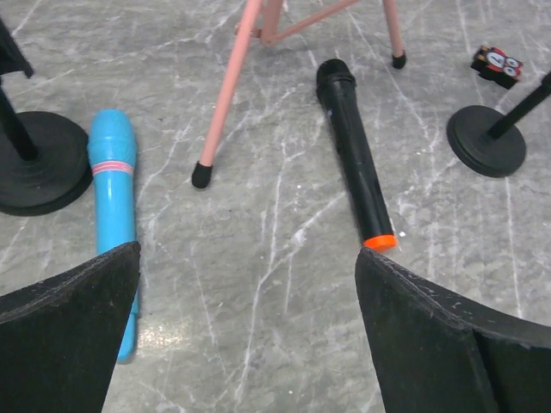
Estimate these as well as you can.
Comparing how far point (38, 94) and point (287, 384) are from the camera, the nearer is point (287, 384).
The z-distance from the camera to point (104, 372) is twelve centimetres.
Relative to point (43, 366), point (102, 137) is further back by twenty-seven centimetres.
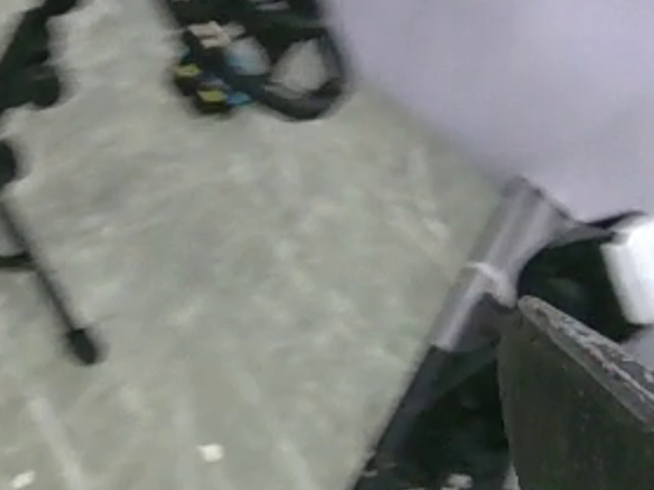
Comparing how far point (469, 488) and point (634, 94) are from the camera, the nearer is point (469, 488).
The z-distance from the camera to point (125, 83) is sixty-seven centimetres.
